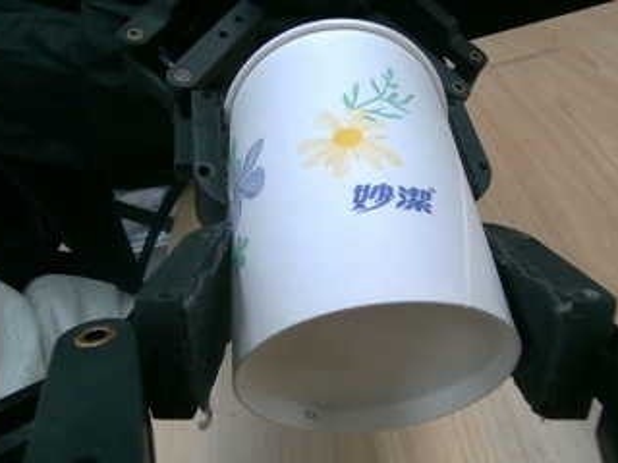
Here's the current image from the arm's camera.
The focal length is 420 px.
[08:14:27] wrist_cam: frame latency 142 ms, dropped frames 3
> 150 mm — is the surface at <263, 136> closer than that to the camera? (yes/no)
yes
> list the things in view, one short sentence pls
A paper cup, black gripper jaws, a wood-grain surface, and some dark and white material at the left.
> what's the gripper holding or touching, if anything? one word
Cup
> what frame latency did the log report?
142 ms
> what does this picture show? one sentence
A black gripper is holding a white floral paper cup, tilted so its underside faces the camera, above a light wood-grain surface.
